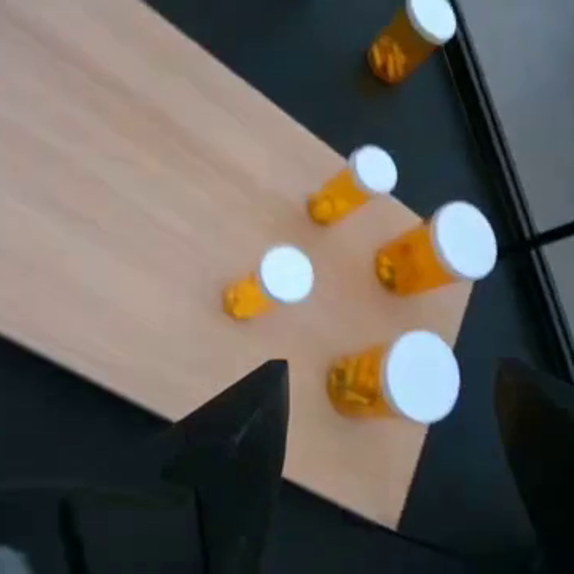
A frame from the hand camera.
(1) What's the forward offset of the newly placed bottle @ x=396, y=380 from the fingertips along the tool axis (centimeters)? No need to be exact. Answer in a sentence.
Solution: Ignoring sideways offset, the newly placed bottle @ x=396, y=380 is ahead of the fingertips along the gripper's axis by 12 cm.
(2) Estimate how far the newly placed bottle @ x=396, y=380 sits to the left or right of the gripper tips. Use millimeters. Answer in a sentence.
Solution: The lateral move that lines the hand up with the newly placed bottle @ x=396, y=380 is 15 mm right.
